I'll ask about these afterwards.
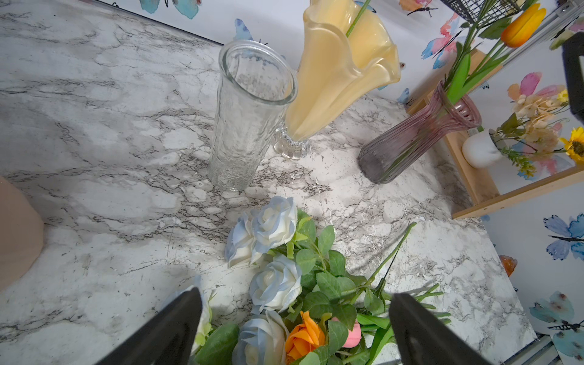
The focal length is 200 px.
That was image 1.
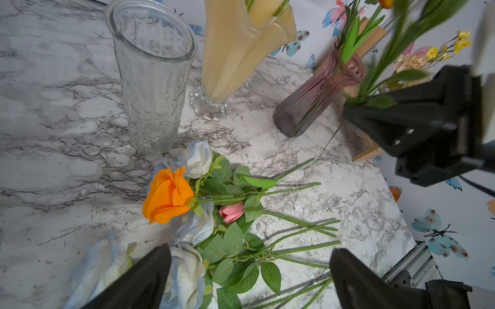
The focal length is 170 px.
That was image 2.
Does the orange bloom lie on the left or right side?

left

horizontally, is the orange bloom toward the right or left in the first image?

right

